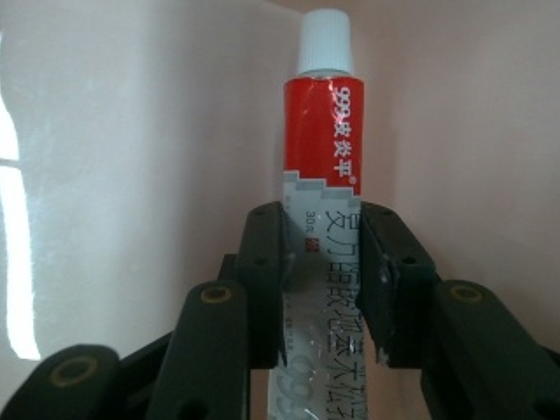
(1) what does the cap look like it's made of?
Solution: it looks like it's made of plastic.
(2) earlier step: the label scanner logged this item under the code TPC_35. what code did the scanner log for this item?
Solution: the scanner logged it under TPC_35.
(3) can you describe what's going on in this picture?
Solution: a black two-fingered gripper is around a red and silvery-white tube with a white cap and chinese writing on it. the background is a plain, pale surface with a bright reflection on the left side.
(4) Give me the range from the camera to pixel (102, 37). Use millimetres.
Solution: 123 millimeters
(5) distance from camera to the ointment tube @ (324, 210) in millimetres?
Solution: 93 millimeters
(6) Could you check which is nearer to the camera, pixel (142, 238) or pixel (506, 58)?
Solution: Pixel (506, 58)
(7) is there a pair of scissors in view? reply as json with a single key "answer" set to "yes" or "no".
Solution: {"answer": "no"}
